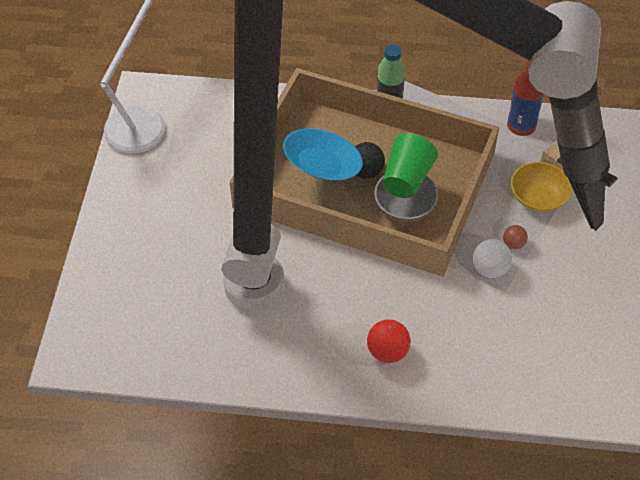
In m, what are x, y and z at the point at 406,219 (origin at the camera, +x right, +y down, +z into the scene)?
(0.150, -0.036, 1.904)

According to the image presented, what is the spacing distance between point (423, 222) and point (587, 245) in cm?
28.9

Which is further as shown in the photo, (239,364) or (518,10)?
(239,364)

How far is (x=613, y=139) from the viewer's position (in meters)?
2.065

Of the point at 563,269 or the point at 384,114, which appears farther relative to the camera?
the point at 384,114

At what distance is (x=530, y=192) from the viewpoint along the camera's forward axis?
78.19 inches

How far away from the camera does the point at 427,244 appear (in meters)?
1.832

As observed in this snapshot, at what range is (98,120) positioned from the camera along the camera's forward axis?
312.1cm

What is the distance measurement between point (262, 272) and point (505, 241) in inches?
17.33

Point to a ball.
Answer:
[492, 258]

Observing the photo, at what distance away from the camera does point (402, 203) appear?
196.9cm

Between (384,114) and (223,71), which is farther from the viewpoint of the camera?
(223,71)

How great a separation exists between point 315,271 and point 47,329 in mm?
461

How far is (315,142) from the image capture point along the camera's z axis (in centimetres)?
197.6

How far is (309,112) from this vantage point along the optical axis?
2106 millimetres

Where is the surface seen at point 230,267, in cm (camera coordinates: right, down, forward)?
(-14.4, 4.4, 176.4)

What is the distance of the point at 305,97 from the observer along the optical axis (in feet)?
6.944

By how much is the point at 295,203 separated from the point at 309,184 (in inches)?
4.89
